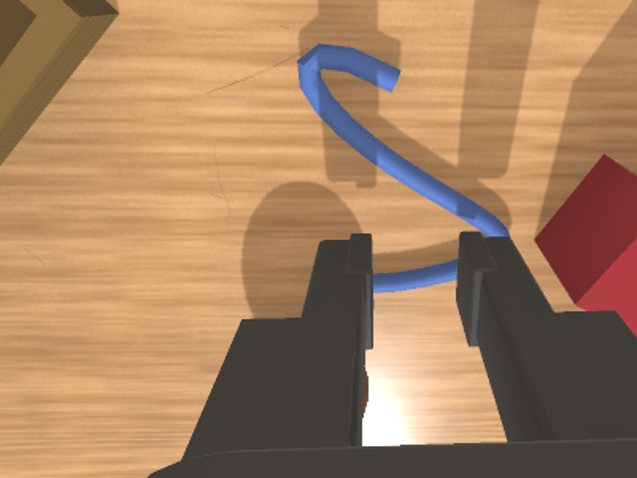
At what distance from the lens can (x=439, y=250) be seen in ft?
0.51

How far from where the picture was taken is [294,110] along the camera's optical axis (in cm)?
14.1

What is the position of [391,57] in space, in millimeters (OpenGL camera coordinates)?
(21, 50, -131)

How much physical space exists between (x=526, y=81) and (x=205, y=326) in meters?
0.13

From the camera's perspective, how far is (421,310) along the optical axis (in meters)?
0.17

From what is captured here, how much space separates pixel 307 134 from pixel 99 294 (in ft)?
0.30

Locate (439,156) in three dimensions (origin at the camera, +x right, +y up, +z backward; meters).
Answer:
(0.037, 0.025, -0.142)

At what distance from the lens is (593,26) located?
120 mm

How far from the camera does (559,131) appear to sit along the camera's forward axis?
0.440 feet

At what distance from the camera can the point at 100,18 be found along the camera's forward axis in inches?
5.00

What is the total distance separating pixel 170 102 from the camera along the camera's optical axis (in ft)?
0.47

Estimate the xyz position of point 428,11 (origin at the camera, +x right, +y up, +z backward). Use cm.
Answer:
(2.9, 6.0, -12.4)

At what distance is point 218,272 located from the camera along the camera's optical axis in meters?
0.17

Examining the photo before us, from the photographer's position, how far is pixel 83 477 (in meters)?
0.23

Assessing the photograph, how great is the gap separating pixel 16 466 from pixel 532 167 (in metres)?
0.24
